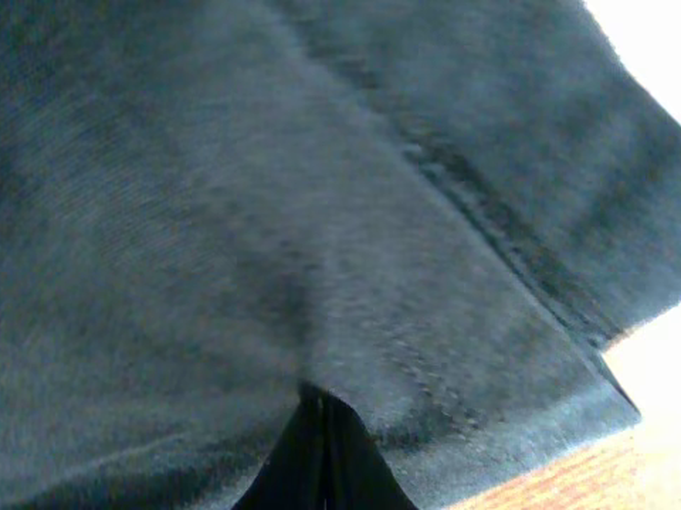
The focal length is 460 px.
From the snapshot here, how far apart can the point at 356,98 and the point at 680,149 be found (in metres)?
0.050

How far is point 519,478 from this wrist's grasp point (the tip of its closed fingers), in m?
0.050

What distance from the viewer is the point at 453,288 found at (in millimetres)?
81

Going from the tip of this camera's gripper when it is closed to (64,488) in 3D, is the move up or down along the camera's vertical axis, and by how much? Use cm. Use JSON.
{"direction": "down", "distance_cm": 2.2}

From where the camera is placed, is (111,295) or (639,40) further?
(111,295)

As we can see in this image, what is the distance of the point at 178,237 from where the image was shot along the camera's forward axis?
81 millimetres

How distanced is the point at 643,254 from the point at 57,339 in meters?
0.109

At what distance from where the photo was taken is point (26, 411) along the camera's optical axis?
0.321ft

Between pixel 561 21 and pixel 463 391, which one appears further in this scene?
pixel 463 391

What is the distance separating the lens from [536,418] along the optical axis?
0.300 ft

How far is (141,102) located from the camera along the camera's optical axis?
0.072 meters

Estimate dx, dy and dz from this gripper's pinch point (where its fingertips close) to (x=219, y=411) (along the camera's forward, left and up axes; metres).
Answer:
(0.001, 0.022, 0.001)

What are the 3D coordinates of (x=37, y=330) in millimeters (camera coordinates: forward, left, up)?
(89, 61, -15)

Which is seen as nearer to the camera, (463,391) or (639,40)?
(639,40)

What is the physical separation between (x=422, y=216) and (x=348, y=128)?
19 millimetres

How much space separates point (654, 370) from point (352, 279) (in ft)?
0.207

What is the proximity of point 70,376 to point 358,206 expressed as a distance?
2.77 inches

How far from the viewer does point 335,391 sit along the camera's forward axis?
0.300ft

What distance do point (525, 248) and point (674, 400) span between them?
0.166 feet

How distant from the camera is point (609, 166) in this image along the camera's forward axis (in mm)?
73

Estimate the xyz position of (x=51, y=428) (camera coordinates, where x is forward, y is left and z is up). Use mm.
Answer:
(100, 65, -39)

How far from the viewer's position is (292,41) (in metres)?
0.068

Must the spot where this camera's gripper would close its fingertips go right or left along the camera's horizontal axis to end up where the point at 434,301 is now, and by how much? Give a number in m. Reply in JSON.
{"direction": "right", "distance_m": 0.020}

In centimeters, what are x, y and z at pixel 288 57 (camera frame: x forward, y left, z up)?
(6.8, 0.8, 3.0)

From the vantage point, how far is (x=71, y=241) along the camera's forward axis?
3.20 inches
